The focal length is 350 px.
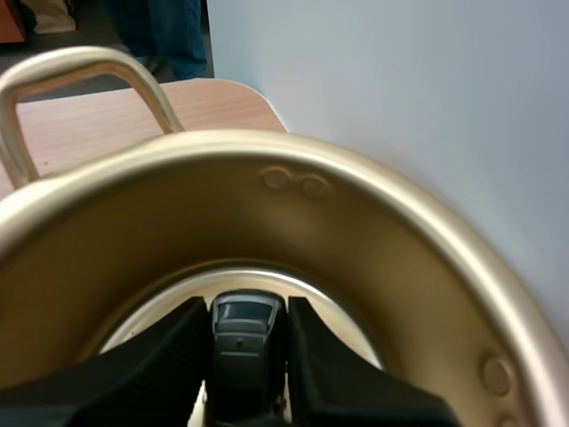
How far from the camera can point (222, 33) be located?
323mm

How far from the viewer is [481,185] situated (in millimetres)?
109

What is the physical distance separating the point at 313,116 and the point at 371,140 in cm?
5.7

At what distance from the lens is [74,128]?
22.6 centimetres

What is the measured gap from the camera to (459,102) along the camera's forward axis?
0.108 m

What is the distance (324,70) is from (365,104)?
0.123 feet

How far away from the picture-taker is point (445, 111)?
0.374 ft

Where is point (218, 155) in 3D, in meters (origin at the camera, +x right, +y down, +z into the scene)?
(-0.024, -0.021, 0.119)

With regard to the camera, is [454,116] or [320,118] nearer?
[454,116]

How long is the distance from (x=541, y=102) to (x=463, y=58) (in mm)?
28

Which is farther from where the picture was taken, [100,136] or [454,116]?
[100,136]

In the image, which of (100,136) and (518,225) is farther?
(100,136)

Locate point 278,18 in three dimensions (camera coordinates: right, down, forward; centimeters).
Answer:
(-0.5, -12.2, 20.9)

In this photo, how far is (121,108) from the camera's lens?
0.797 feet

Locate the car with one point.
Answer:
(243, 347)

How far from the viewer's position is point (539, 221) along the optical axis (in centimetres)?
9.5

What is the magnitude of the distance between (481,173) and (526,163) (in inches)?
0.59

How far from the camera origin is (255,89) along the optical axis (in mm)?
284
